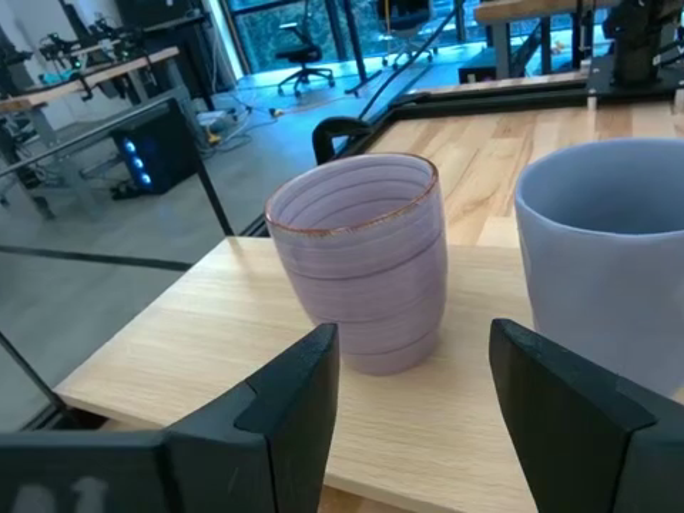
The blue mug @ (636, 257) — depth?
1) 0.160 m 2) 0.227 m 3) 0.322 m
1
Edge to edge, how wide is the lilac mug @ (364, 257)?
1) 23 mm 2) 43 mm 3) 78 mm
3
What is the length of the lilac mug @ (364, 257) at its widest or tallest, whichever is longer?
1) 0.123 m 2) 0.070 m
1
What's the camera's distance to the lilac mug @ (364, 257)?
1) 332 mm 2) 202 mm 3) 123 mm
2
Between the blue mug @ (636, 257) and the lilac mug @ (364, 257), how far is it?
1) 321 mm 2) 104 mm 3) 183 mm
2
